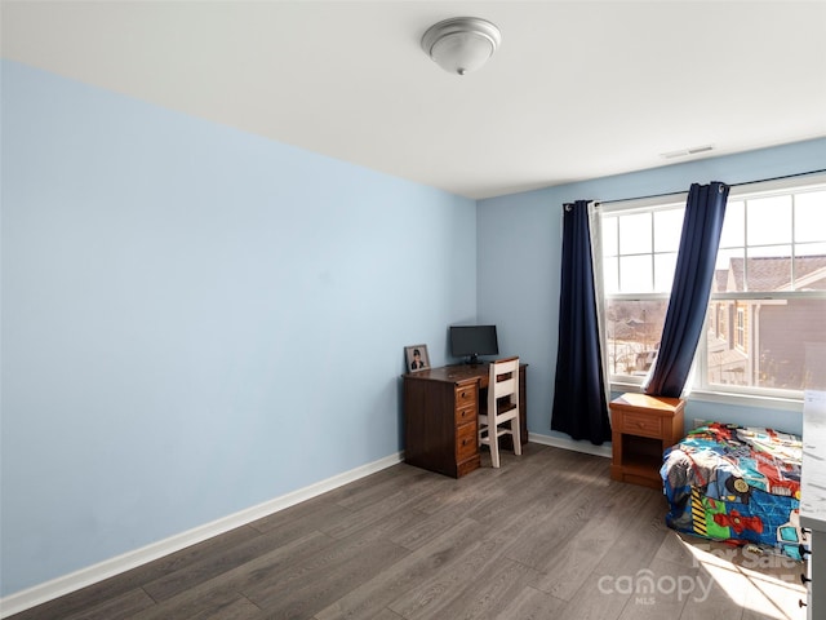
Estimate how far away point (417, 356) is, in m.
4.04
